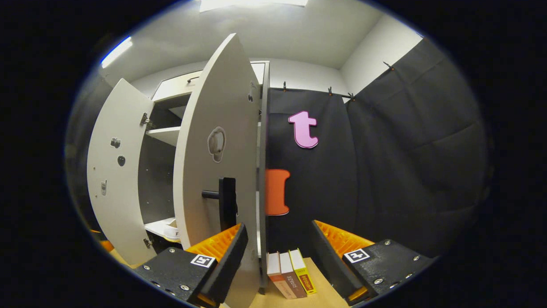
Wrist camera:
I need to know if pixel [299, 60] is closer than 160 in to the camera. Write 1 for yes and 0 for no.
1
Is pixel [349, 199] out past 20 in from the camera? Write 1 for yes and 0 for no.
1
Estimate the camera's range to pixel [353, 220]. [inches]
Around 28.7 in.
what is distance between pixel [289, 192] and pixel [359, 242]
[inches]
Around 29.5 in.
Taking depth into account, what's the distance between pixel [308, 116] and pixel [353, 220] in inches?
Around 34.2 in.
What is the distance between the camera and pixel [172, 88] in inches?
Around 18.6 in.
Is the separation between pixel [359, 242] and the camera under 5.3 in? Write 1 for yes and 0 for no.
1
